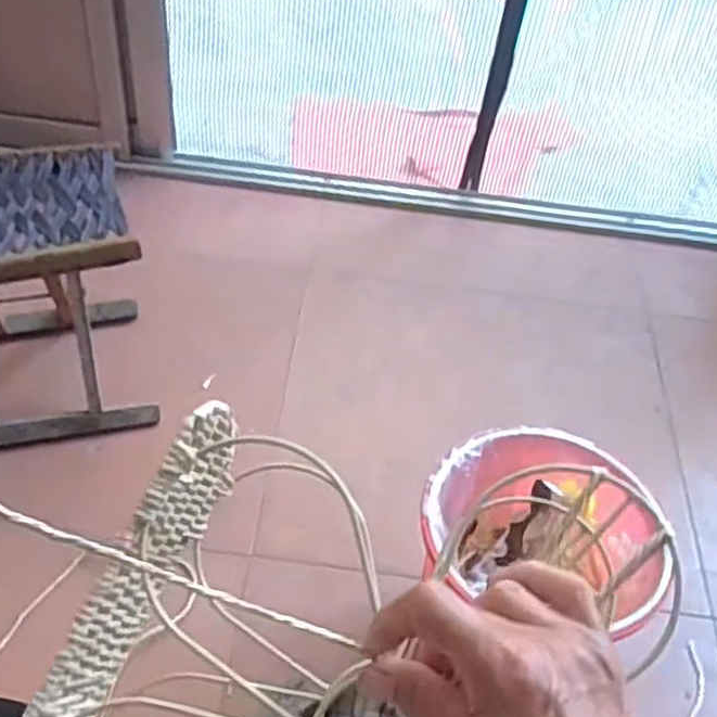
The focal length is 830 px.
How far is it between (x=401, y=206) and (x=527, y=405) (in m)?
0.55

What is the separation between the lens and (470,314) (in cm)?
138.7

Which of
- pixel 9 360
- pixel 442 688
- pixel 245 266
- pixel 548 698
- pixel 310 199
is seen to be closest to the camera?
pixel 548 698

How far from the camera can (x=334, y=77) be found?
2025 mm

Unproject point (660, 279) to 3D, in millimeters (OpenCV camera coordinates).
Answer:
(547, -142, 1534)

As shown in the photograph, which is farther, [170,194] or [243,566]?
[170,194]

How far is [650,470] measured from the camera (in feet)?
3.87

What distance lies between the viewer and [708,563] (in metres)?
1.10

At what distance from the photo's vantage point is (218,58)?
6.296 ft

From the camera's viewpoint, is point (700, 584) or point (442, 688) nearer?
point (442, 688)

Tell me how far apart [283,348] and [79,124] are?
62.9cm

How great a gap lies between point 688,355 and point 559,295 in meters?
0.23

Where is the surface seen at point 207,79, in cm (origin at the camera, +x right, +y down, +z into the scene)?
(-34.2, -62.8, 191.9)

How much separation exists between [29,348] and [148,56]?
0.61 metres

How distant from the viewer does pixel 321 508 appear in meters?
1.13

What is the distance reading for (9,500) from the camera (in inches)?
43.67

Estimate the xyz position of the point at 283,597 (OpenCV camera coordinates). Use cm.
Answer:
(-9.4, 29.9, 101.8)

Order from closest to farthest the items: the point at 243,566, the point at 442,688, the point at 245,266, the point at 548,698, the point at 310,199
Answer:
1. the point at 548,698
2. the point at 442,688
3. the point at 243,566
4. the point at 245,266
5. the point at 310,199

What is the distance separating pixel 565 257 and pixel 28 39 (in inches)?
40.18

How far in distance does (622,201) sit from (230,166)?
3.098 ft

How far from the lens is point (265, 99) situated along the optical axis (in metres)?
1.97

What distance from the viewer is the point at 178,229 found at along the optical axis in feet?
4.76

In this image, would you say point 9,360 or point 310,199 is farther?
point 310,199
